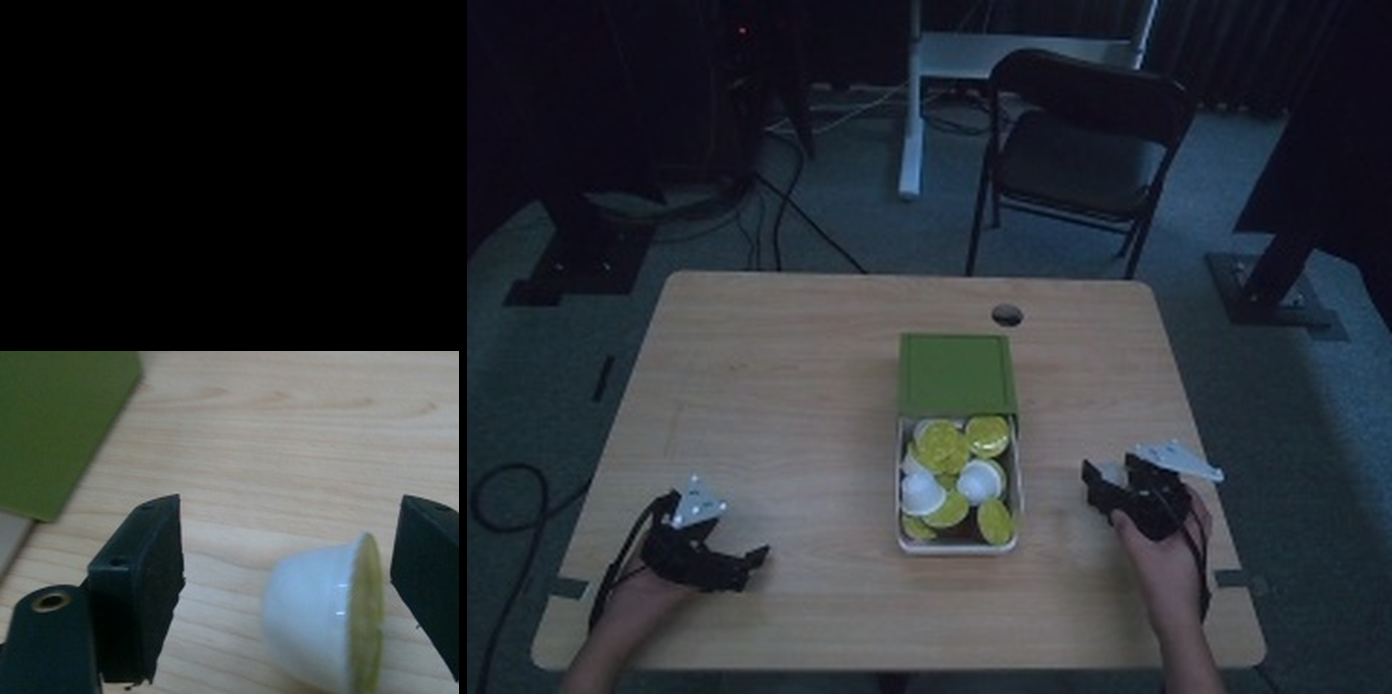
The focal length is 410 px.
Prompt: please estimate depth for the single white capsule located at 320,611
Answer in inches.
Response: Depth: 4.2 in.

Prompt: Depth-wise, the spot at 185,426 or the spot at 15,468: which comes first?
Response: Pretty sure it's the spot at 15,468.

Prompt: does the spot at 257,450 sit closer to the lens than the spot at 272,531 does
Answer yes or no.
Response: no

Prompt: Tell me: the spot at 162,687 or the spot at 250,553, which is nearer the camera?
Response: The spot at 162,687 is the nearer one.

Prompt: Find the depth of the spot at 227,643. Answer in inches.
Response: Looks like 5.9 in.

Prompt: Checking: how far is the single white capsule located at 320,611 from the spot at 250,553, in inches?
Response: They're about 2.7 in apart.

